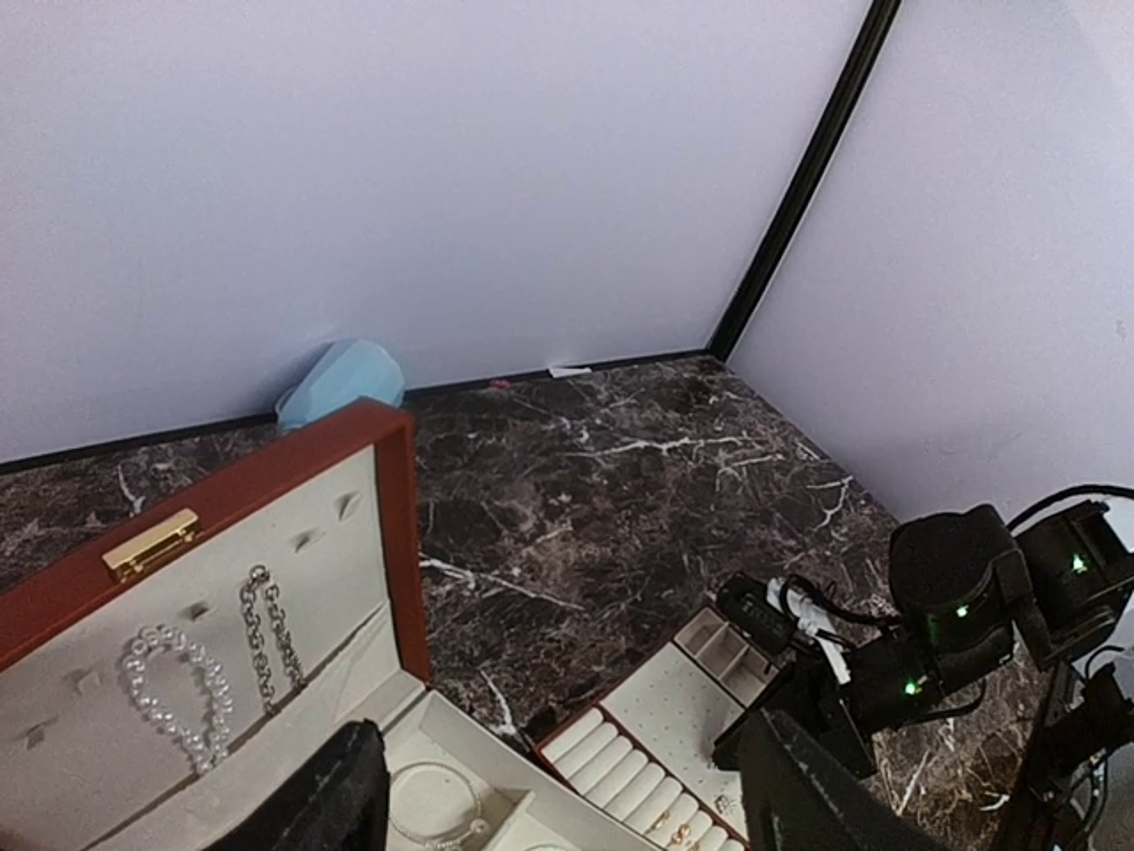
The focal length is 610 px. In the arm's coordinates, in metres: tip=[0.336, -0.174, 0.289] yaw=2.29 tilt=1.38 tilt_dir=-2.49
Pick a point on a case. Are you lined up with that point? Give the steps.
Case: pixel (316, 506)
Where the gripper would land if lowered straight down: below the image
Error right in the image: about -0.073 m
Error up in the image: about 0.124 m
Image right, in the arm's axes = (cos(yaw), sin(yaw)) = (cos(2.29), sin(2.29)) = (-0.659, 0.752)
Image up, in the arm's axes = (-sin(yaw), cos(yaw)) = (-0.752, -0.659)
Move = error right * image right + error up * image up = -0.073 * (-0.659, 0.752) + 0.124 * (-0.752, -0.659) = (-0.045, -0.137) m
Goal = tip + move = (0.336, -0.174) + (-0.045, -0.137) = (0.291, -0.311) m
Length of the move = sqrt((-0.045)^2 + (-0.137)^2) = 0.144 m
Lined up (within 0.02 m)? 0.144 >= 0.02, so no
